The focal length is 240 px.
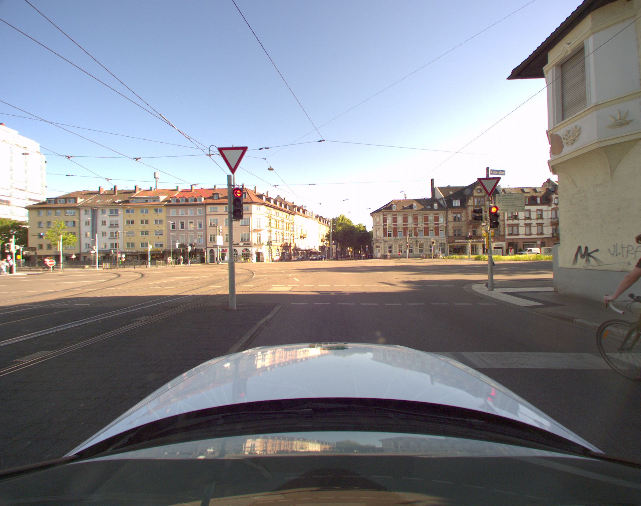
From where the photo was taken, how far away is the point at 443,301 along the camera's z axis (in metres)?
7.37

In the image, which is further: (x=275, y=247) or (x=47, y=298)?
(x=275, y=247)

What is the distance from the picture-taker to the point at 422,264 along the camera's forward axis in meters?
24.4

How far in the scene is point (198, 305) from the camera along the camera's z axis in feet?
22.2

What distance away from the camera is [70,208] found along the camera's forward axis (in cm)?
5881

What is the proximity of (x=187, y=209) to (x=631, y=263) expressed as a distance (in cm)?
6766

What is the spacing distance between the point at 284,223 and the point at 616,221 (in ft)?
222

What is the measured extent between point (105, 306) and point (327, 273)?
11.6 m

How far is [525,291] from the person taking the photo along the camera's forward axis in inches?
323

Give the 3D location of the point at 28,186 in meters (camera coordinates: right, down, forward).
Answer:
(-97.49, -21.14, 78.85)

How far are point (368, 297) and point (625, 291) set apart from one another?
18.7ft

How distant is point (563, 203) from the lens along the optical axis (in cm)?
740

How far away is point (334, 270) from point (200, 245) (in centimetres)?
4962

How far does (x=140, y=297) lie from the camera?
836 centimetres

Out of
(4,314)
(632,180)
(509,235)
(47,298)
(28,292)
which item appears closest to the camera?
(632,180)

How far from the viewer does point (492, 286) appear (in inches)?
379

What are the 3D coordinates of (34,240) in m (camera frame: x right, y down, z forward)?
(-71.50, -2.74, 58.96)

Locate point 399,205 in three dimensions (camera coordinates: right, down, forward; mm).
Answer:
(18518, -11425, 59846)

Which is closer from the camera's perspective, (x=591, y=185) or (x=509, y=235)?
(x=591, y=185)

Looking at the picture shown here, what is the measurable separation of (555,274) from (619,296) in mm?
6197

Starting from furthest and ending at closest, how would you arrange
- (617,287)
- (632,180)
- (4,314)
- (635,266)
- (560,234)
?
(560,234) → (4,314) → (632,180) → (617,287) → (635,266)

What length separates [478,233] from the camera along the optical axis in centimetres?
5659

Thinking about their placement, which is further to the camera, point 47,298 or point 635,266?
point 47,298
